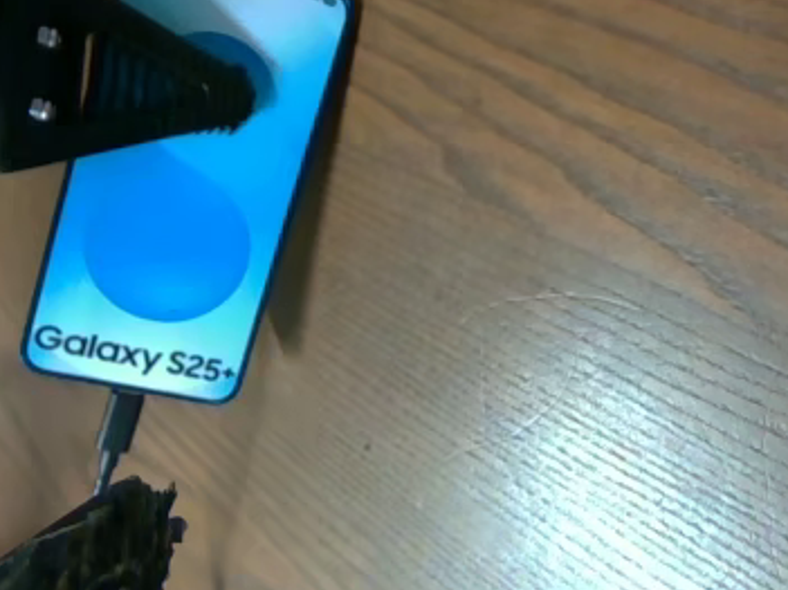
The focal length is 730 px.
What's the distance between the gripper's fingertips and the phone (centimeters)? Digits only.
18.9
